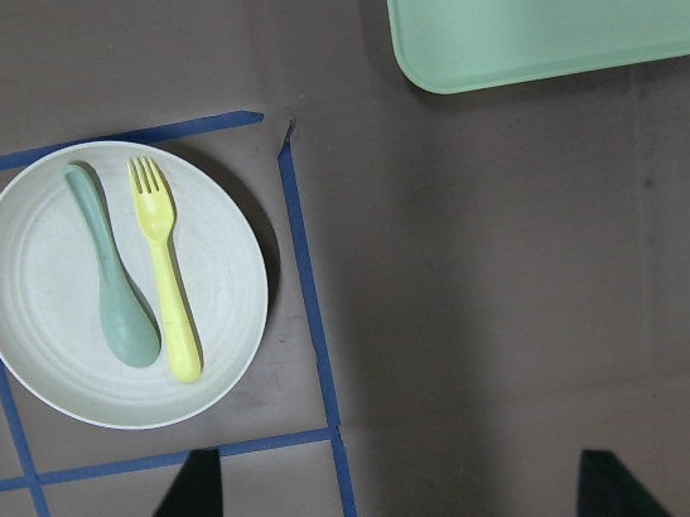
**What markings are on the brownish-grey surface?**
Crossing lines of blue tape

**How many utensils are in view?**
Two

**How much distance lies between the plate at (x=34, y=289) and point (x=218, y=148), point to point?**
About 6.8 inches.

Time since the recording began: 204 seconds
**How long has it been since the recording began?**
It has been 204 seconds since the recording began.

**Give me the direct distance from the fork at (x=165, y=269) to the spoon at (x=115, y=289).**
About 1.6 inches.

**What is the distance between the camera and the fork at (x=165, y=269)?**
About 16.3 inches.

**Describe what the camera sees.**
A round, pale plate holding two utensils sits on the left of a brownish-grey surface, with strips of blue tape around it. Part of a light green tray shows at the top right, and the dark tips of a gripper show at the bottom edge.

